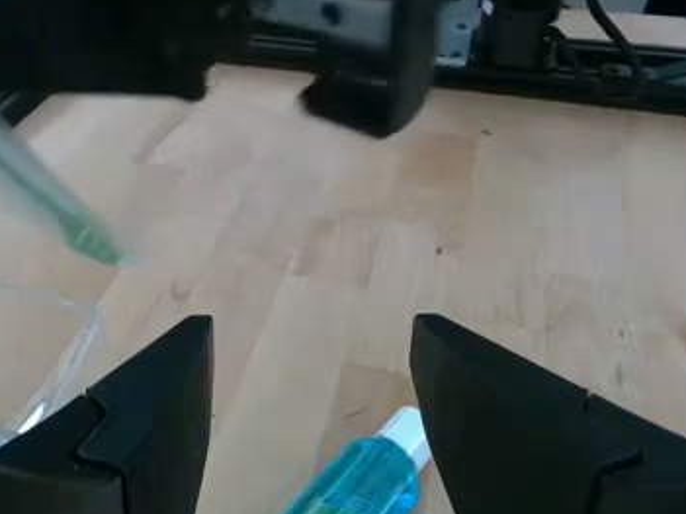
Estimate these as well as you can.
The off-center distance of the small blue tube seen at 344,497 from the gripper centerline is 25mm to the right.
In end-effector coordinates, the vertical delta from the gripper's pointing axis to the small blue tube seen at 344,497 is 125mm down.
To be level with the small blue tube seen at 344,497, the gripper must still advance 95mm.
